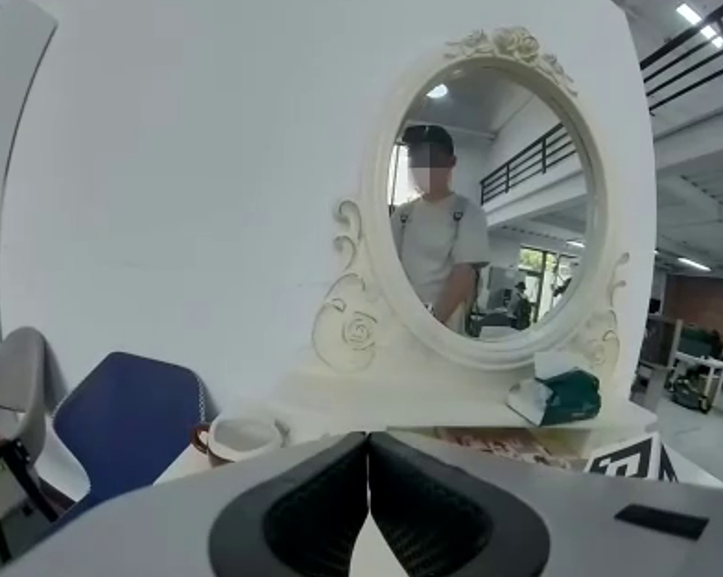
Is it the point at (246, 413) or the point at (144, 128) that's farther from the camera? The point at (144, 128)
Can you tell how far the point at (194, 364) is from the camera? 51 cm
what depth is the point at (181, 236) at 49 cm
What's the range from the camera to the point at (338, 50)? 45 cm
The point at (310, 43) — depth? 46 cm
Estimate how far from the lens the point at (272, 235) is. 49 cm
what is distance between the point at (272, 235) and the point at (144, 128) 41 cm
